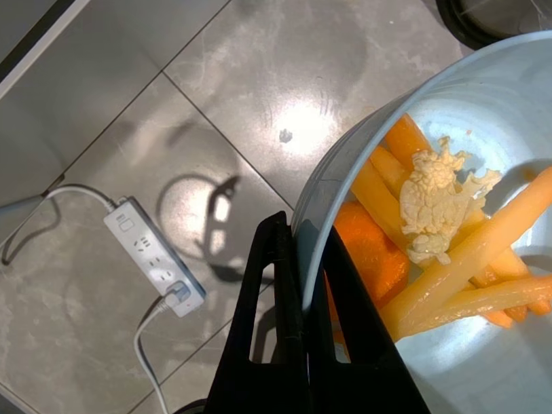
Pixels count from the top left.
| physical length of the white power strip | 0.209 m. |
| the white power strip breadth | 0.061 m. |
